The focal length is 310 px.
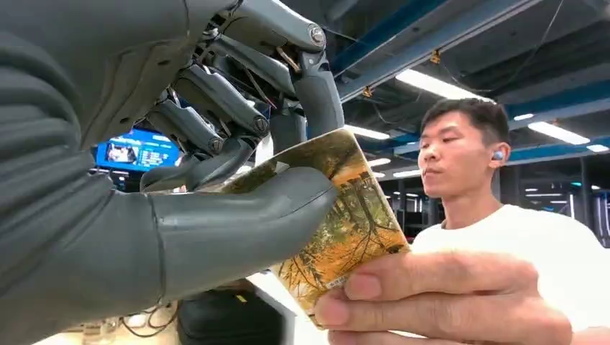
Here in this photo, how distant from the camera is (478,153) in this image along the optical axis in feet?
2.138

